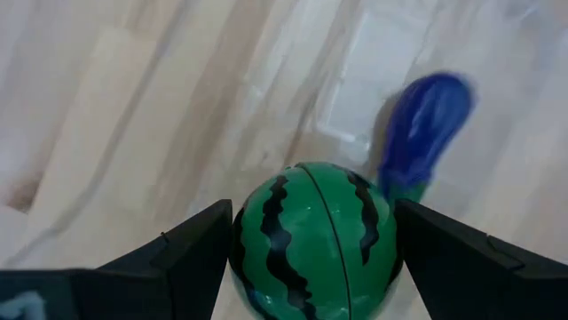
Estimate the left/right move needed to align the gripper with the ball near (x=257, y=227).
left 17 millimetres
